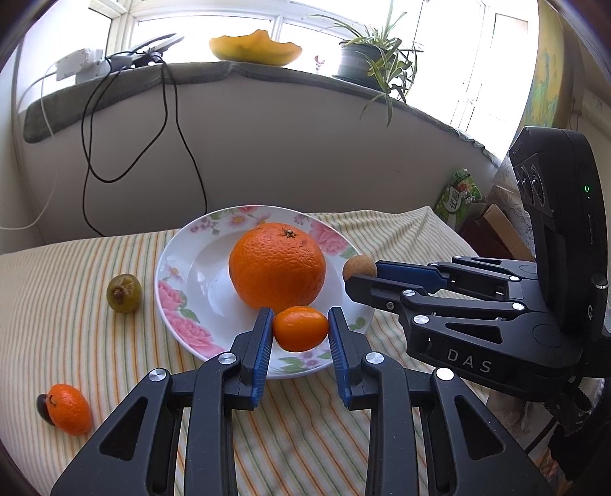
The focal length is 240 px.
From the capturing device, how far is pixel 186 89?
26.9 cm

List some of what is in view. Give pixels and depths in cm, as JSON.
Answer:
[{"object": "green fruit", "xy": [124, 293], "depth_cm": 14.0}, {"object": "floral plate", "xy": [180, 301], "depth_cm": 15.1}, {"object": "big orange", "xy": [278, 265], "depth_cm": 15.1}, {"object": "kumquat", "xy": [301, 329], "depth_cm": 10.5}]

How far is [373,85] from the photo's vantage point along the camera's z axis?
403 mm

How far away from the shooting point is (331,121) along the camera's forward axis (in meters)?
0.408

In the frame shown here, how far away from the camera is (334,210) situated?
22.73 inches

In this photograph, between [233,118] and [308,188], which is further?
[308,188]

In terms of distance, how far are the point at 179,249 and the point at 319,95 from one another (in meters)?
0.368

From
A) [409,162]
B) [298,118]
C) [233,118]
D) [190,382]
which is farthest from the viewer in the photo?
[409,162]

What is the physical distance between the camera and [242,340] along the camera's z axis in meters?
0.091

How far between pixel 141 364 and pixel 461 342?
192mm

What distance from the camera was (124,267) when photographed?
18.3cm

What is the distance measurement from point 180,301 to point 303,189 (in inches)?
15.77

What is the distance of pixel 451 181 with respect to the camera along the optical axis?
66.7cm

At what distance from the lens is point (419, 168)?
0.585 m

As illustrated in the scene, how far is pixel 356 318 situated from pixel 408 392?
11.1 centimetres

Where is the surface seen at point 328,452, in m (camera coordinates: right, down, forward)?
(0.017, 0.127, 0.110)

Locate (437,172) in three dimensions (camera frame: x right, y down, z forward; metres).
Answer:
(0.432, -0.259, 0.621)

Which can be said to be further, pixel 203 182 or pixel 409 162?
pixel 409 162
